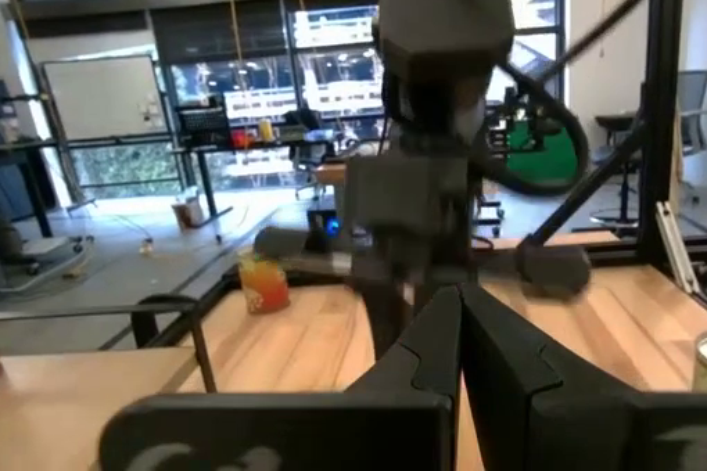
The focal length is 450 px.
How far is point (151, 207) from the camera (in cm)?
435.5
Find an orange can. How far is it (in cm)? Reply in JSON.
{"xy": [264, 279], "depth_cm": 67.0}
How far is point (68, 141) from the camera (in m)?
4.17
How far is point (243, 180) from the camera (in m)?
4.24
